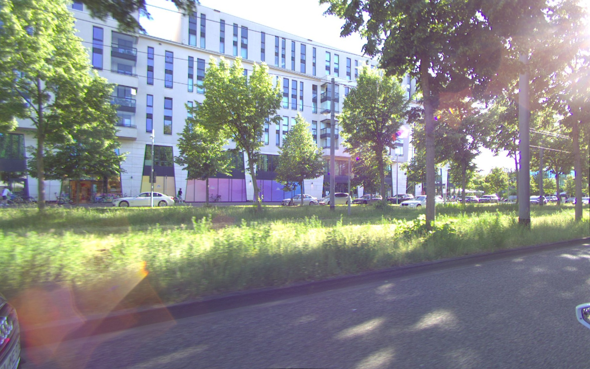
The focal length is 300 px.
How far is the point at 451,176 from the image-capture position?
49.1 m

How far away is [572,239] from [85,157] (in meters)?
26.8

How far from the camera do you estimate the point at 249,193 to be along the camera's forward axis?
143 ft

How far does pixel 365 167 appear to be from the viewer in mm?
36228

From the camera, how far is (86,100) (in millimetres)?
12976

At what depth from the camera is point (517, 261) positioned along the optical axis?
6.54 metres

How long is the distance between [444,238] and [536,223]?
7.03 metres

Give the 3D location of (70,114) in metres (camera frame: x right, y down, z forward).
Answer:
(-10.48, -3.18, 13.97)

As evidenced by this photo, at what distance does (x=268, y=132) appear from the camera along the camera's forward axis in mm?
45287

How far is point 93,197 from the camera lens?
34.2 m

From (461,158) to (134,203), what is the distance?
1162 inches

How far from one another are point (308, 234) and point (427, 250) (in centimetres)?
308

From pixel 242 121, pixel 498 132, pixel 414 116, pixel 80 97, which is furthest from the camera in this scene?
pixel 498 132

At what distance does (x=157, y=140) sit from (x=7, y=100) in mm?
26449

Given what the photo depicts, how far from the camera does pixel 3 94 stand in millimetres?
11552

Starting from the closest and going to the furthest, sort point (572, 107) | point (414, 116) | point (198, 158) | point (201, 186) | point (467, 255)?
1. point (467, 255)
2. point (414, 116)
3. point (572, 107)
4. point (198, 158)
5. point (201, 186)

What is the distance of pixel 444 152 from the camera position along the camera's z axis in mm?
26835

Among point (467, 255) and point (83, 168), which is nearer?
point (467, 255)

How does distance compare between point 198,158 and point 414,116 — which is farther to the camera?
point 198,158

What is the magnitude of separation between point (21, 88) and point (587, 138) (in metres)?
28.6

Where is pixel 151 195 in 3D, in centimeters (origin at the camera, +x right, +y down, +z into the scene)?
(-1305, 77, 2712)

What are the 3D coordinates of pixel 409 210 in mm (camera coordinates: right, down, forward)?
(8179, 1637, 22121)

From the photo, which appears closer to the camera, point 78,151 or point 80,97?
point 80,97
